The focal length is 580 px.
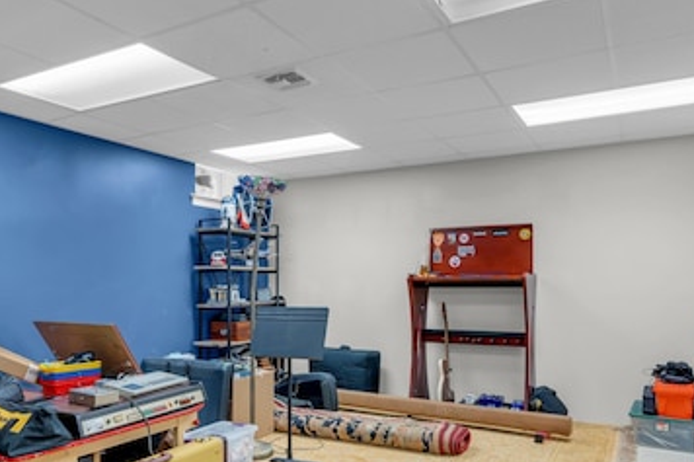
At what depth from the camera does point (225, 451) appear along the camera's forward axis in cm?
299

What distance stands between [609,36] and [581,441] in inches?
123

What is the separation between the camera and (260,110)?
13.8 feet

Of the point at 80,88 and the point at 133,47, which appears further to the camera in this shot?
the point at 80,88

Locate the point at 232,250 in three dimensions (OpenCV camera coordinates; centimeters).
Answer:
(-118, 21, 588)

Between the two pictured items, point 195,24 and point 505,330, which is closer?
point 195,24

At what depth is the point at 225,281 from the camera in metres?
5.97

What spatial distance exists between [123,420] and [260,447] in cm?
181

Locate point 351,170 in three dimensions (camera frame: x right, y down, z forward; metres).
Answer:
(0.03, -0.63, 6.40)

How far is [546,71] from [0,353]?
3.63 metres

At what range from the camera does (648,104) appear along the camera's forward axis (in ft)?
14.4

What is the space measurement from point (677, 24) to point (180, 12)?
2342mm

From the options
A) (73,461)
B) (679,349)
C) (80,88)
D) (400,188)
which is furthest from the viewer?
(400,188)

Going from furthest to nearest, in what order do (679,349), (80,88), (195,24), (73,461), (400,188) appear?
(400,188) → (679,349) → (80,88) → (195,24) → (73,461)

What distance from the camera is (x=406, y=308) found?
6.16m

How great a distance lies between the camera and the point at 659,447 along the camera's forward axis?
4.51 m

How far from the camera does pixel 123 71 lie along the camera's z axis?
363cm

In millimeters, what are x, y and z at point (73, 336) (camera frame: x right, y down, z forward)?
(-1566, 604, 3164)

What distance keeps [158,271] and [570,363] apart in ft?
12.8

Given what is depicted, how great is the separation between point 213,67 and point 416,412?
11.3 ft

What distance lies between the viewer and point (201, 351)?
580 centimetres

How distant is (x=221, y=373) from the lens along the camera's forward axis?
425cm
